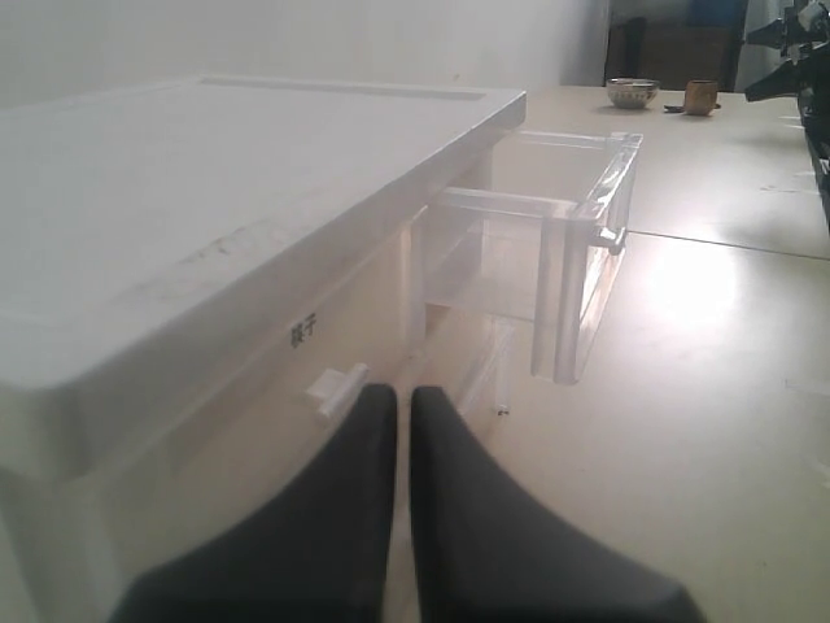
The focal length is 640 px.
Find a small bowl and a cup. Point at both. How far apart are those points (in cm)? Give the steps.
Small bowl: pixel (632, 91), depth: about 178.9 cm
Cup: pixel (700, 97), depth: about 169.3 cm
Gap across the image: about 15.4 cm
Depth gap = 178.9 - 169.3 = 9.6 cm
Straight-line distance = sqrt(gap across the image^2 + depth gap^2) = sqrt(15.4^2 + 9.6^2) = 18.1 cm
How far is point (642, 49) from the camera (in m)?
2.97
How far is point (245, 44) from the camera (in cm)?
72.0
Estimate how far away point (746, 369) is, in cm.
54.5
